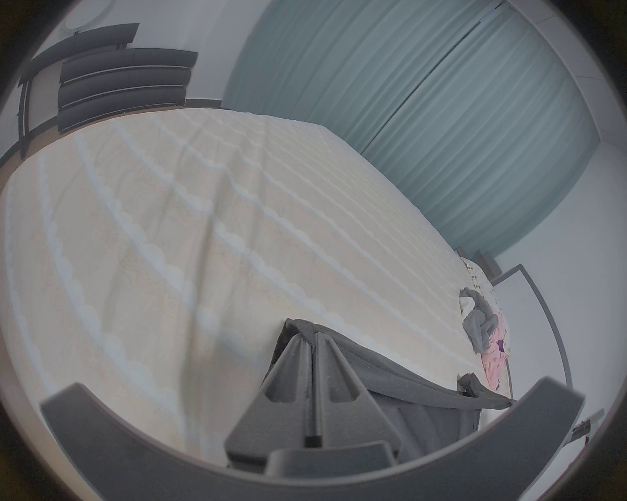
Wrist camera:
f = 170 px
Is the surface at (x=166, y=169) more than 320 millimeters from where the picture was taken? nope
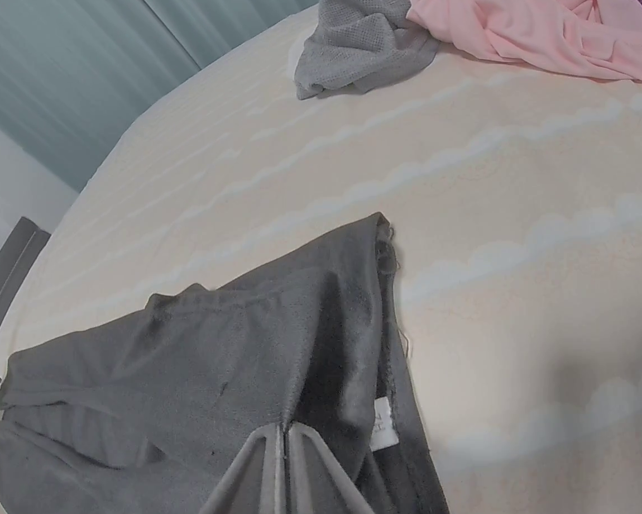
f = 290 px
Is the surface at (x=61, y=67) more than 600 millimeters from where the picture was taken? yep
